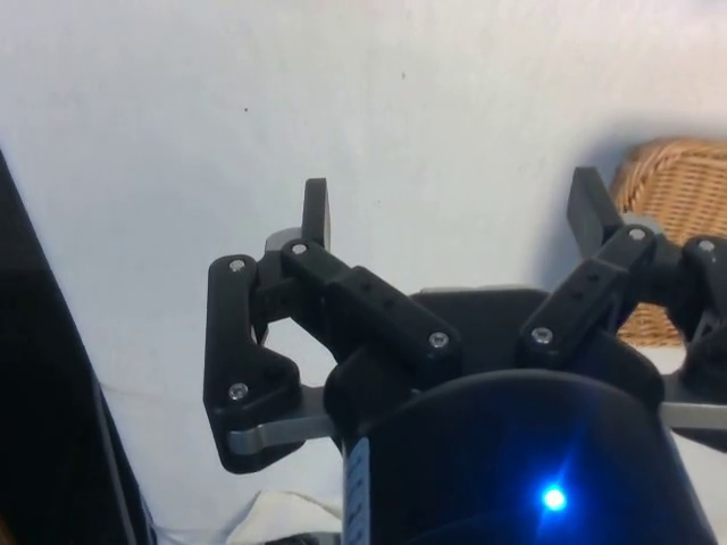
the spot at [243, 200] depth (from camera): 55 cm
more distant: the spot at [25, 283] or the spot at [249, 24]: the spot at [25, 283]
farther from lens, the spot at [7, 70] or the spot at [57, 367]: the spot at [57, 367]
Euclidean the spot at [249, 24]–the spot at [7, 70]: 17 cm
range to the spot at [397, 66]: 48 cm
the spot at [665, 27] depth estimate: 47 cm
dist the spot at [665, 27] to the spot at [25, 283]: 53 cm
